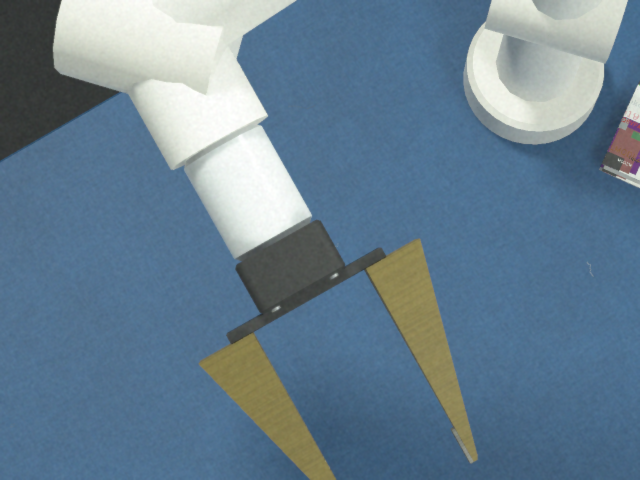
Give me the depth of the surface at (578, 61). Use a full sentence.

Seen from the camera, the surface at (578, 61) lies at a depth of 1.24 m.

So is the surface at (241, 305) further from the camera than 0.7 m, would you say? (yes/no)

yes

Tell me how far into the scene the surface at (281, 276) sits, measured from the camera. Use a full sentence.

Looking through the camera, the surface at (281, 276) is about 0.90 m away.

